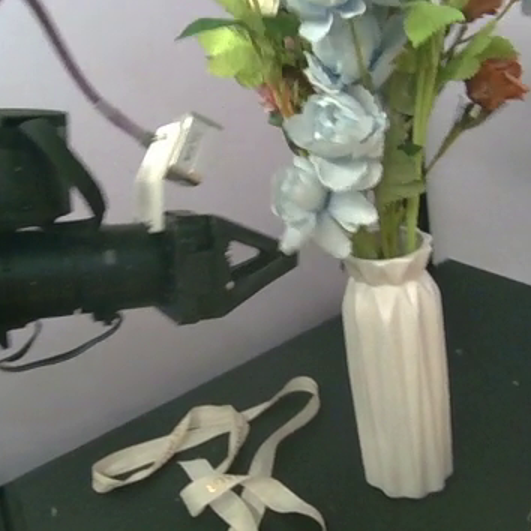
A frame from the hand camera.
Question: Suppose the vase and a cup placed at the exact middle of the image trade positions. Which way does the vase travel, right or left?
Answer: left

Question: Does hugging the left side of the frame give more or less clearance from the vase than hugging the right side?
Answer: more

